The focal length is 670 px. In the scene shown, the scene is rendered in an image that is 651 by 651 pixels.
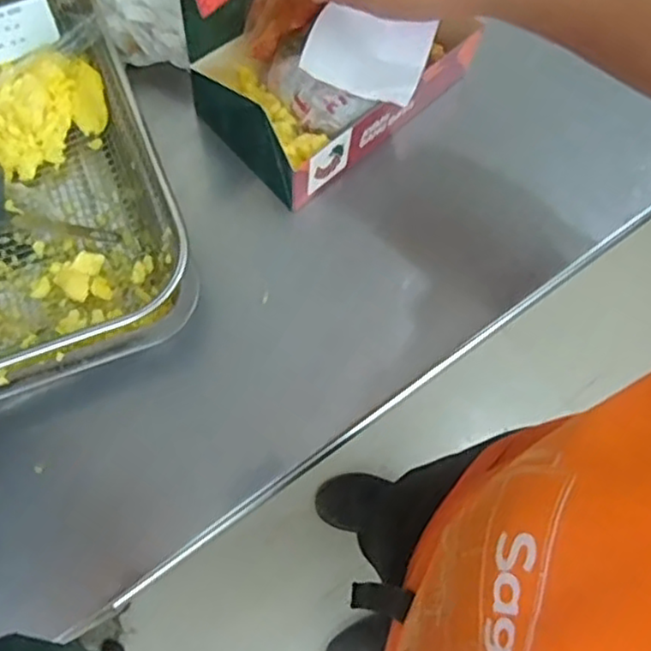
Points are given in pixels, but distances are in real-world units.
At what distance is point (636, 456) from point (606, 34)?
232 millimetres

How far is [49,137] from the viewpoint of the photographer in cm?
46.7

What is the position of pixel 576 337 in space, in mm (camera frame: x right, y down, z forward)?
(536, 29, 1486)

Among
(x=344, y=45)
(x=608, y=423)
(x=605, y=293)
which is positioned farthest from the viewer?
(x=605, y=293)

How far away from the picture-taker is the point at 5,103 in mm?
443

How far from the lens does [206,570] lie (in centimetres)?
122.1

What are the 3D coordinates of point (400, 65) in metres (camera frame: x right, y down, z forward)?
(0.047, -0.166, 0.449)

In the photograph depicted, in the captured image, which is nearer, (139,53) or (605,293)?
(139,53)

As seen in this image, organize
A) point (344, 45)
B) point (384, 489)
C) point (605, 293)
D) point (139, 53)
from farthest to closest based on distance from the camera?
point (605, 293) → point (384, 489) → point (139, 53) → point (344, 45)

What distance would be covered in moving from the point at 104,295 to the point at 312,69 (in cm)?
19.8

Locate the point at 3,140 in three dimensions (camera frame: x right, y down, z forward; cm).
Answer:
(-22.1, -12.6, 45.3)

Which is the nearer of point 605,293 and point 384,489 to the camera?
point 384,489

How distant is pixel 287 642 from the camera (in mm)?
1208

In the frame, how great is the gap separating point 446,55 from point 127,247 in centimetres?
25.7

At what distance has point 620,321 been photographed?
1.45m

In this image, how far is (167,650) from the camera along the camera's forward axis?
1.10 meters

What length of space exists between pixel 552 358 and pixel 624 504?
1.34 m

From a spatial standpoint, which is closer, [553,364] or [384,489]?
[384,489]

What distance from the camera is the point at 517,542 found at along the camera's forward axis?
24.5 cm

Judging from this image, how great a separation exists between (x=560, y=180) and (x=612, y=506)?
0.35 m

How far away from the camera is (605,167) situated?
53.1 centimetres

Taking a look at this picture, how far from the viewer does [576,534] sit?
0.747 feet

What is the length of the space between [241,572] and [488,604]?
1082 millimetres
